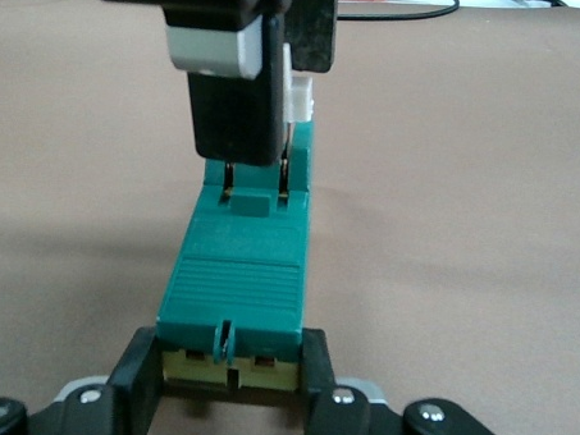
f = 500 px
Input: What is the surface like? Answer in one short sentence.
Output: It is a plain, flat, brownish-beige surface.
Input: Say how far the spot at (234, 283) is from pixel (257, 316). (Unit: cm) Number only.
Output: 1.5
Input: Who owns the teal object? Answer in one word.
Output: Unknown
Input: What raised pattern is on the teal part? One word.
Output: Ridges
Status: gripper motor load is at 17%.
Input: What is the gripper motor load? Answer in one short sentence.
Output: The gripper motor load is 17%.
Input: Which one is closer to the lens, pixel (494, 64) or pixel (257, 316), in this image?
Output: pixel (257, 316)
